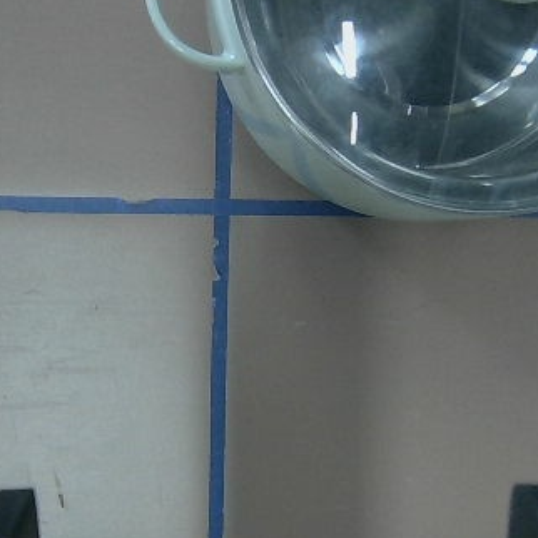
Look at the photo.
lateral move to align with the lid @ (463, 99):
12 cm to the right.
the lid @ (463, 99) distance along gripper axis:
30 cm.
